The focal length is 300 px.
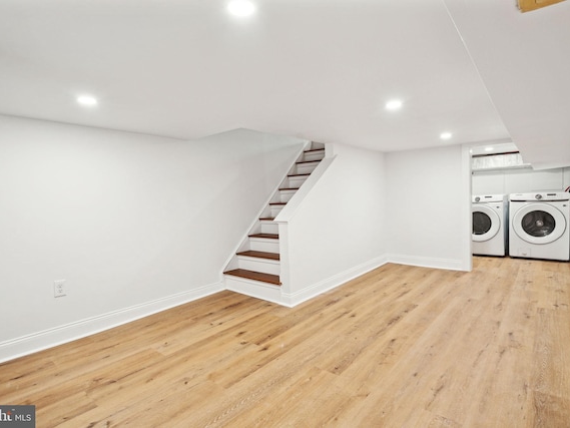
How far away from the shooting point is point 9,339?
214 cm

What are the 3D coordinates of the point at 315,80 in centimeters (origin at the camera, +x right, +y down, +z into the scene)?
(17, -76, 171)

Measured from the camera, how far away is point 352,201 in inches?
160

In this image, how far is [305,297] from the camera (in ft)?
10.5

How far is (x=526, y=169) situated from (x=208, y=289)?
585 centimetres

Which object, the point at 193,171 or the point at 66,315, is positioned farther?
the point at 193,171

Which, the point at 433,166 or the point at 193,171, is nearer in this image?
the point at 193,171

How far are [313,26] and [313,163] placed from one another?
3.26m

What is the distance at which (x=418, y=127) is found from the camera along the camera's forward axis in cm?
300

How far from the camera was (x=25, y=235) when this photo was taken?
7.22 ft

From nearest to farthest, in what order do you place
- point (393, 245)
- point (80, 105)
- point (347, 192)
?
1. point (80, 105)
2. point (347, 192)
3. point (393, 245)

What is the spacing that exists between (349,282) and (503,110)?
2757 millimetres

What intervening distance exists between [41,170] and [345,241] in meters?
3.15

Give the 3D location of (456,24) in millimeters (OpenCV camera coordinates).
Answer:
(409, -451, 716)

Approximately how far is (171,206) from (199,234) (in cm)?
45

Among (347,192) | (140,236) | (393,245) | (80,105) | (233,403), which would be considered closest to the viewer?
(233,403)

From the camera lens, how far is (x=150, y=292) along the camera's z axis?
2.92m

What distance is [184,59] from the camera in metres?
1.41

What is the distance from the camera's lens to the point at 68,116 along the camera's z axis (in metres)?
2.21

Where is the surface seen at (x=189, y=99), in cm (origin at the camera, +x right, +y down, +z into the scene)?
(-62, -74, 196)

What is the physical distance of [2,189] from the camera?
2101 mm

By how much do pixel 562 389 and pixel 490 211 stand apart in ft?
13.4

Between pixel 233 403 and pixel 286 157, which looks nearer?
pixel 233 403
